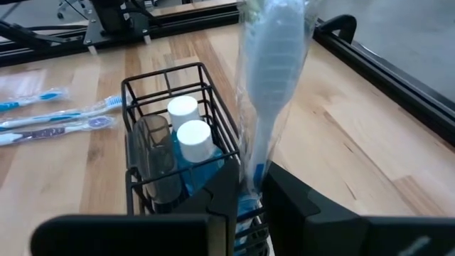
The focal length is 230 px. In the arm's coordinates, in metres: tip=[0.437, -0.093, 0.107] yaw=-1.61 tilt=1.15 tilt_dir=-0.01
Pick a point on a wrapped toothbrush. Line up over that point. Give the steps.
Wrapped toothbrush: at (269, 78)
Going straight down, the gripper lands at: (249, 252)
Gap right in the image ≈ 0.005 m
Gap up in the image ≈ -0.007 m (as if seen from straight overhead; perspective puts the point's pixel above the landing spot)
Image right, in the arm's axes = (cos(yaw), sin(yaw)) = (cos(-1.61), sin(-1.61)) = (-0.039, -0.999)
Image up, in the arm's axes = (-sin(yaw), cos(yaw)) = (0.999, -0.039)
Move = gap right * image right + gap up * image up = 0.005 * (-0.039, -0.999) + (-0.007) * (0.999, -0.039) = (-0.007, -0.005) m
New position = tip + move = (0.437, -0.093) + (-0.007, -0.005) = (0.430, -0.098) m
Length of the move = sqrt((-0.007)^2 + (-0.005)^2) = 0.009 m
Lined up before the move (within 0.02 m)? 0.009 < 0.02, so yes
